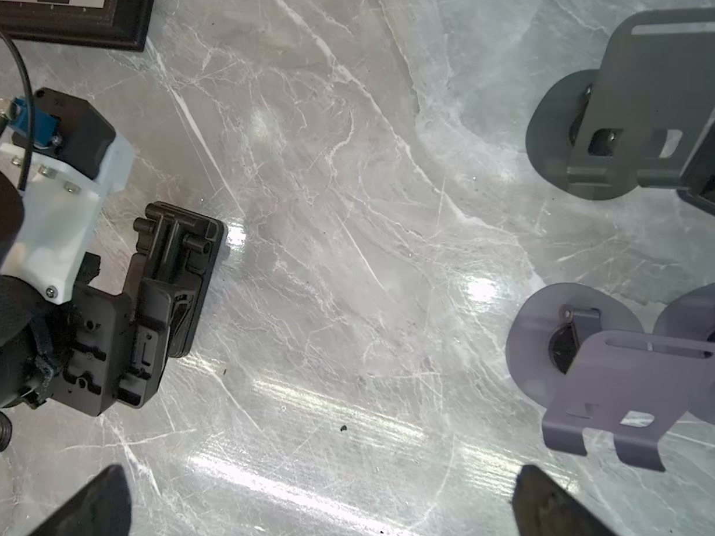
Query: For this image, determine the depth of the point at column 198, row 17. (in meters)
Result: Close to 0.337m.
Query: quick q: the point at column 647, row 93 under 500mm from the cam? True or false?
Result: true
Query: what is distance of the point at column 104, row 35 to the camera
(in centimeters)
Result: Roughly 33.1cm from the viewpoint.
